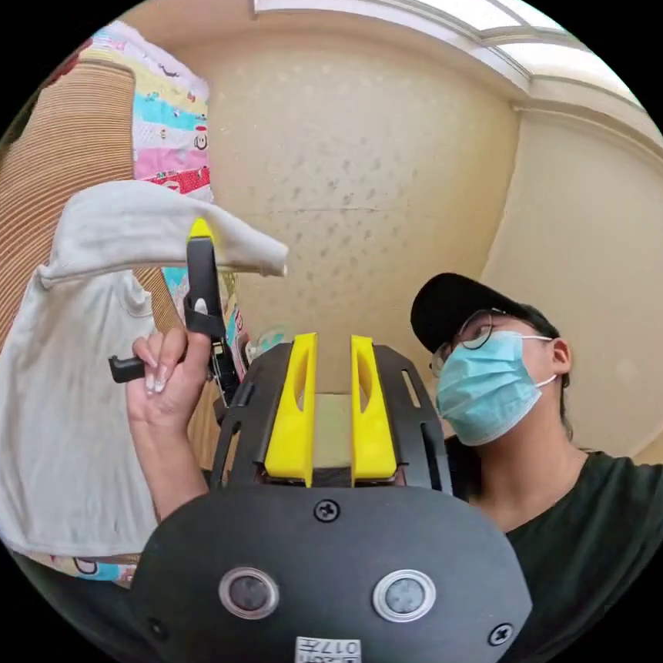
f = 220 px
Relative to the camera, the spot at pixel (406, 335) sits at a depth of two hundred ten centimetres.
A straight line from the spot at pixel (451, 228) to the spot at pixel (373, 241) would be sixty-seven centimetres long.
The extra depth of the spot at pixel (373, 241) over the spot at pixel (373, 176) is twenty-nine centimetres.
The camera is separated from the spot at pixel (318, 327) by one hundred eighty-one centimetres.
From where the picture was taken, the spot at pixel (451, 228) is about one hundred forty-four centimetres away.
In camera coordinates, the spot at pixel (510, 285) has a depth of one hundred fifty-eight centimetres.
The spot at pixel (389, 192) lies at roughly one hundred twenty-two centimetres from the camera.
